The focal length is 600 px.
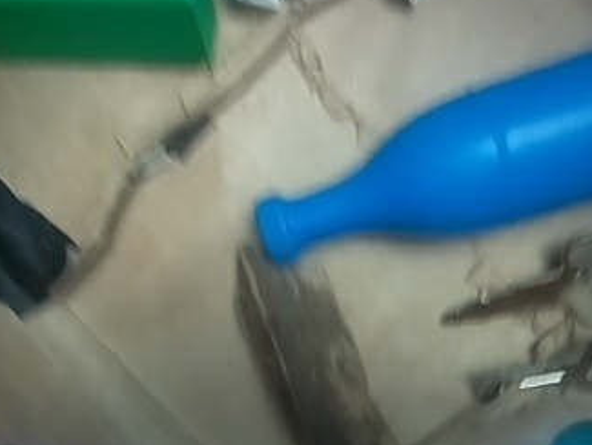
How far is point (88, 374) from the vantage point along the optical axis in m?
0.157

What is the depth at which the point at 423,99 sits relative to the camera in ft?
0.529

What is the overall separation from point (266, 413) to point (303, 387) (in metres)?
0.019

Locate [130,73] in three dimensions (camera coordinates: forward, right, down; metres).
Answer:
(0.160, -0.044, -0.039)

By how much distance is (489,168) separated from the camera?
0.427 feet

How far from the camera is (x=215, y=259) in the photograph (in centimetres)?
16.0

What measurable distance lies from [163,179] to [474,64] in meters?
0.087

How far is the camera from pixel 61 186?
0.159 m

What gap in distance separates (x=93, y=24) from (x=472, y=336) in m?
0.122

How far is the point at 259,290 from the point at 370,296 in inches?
1.20

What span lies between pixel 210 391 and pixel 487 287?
7.8 cm

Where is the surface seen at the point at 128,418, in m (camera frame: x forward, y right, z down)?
(0.156, -0.045, 0.052)

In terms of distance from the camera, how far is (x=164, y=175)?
0.529ft

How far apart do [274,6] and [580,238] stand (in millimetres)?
97

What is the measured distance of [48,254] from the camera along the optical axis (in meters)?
0.156

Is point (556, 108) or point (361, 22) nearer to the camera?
point (556, 108)

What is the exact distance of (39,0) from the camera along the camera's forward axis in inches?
5.30

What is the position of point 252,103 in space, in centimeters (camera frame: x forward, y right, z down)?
(16.2, -1.2, -3.2)

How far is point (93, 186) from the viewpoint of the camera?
0.158 m

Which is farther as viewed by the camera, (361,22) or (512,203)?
(361,22)
